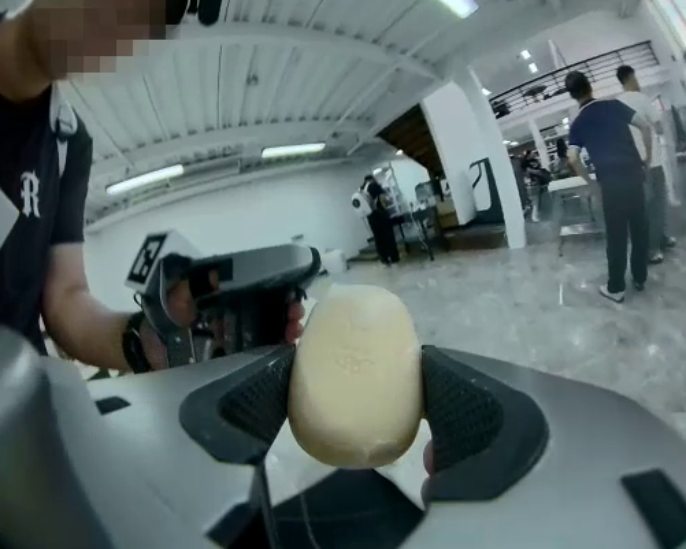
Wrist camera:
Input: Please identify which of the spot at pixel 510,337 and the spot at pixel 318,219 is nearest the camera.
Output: Of the spot at pixel 318,219 and the spot at pixel 510,337, the one nearer the lens is the spot at pixel 510,337.
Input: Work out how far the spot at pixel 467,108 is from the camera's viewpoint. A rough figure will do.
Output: Judging by eye, the spot at pixel 467,108 is 9ft from the camera.
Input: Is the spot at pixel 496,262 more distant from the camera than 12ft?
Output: Nope.
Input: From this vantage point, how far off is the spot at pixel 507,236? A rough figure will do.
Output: The distance between the camera and the spot at pixel 507,236 comes out to 8ft.
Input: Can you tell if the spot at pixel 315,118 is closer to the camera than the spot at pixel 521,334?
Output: Nope.
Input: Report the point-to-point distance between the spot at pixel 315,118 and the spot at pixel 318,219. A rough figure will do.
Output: Measured point to point, the spot at pixel 315,118 and the spot at pixel 318,219 are 7ft apart.
